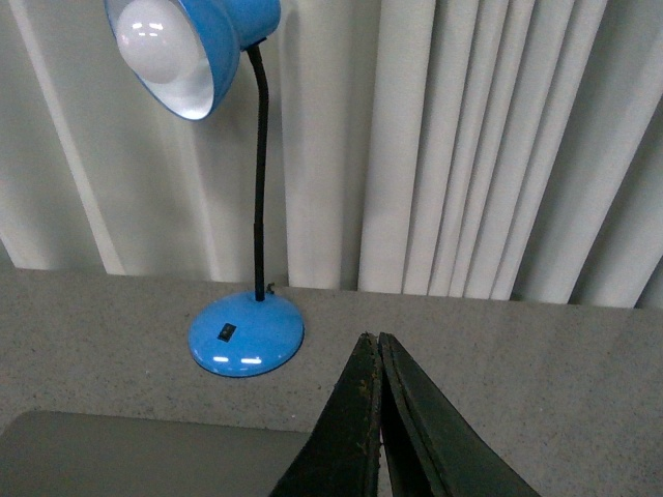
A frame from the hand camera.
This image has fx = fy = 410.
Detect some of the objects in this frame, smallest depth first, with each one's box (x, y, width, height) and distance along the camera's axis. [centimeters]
blue desk lamp: [105, 0, 199, 377], 30.7 cm
gray flat panel: [0, 412, 308, 85], 37.1 cm
white curtain: [0, 0, 663, 308], 45.8 cm

